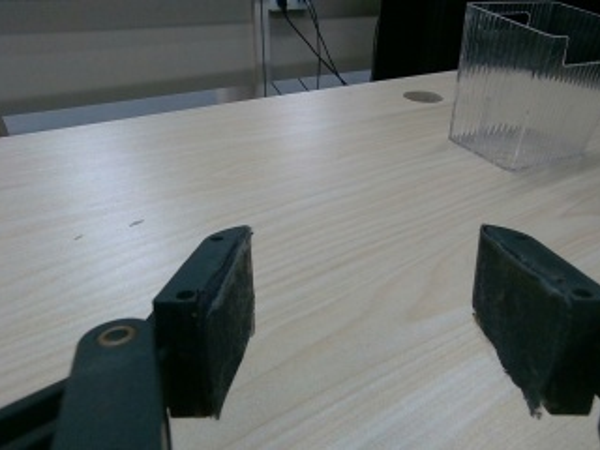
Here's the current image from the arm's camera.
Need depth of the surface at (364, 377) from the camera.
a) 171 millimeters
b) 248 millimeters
a) 171 millimeters
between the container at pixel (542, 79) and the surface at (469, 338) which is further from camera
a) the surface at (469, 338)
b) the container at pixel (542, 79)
b) the container at pixel (542, 79)
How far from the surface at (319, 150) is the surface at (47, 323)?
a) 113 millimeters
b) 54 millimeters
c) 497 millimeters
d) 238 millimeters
d) 238 millimeters
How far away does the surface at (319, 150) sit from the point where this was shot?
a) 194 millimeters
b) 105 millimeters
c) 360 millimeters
c) 360 millimeters
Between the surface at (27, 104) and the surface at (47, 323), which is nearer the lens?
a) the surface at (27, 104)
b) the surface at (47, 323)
b) the surface at (47, 323)
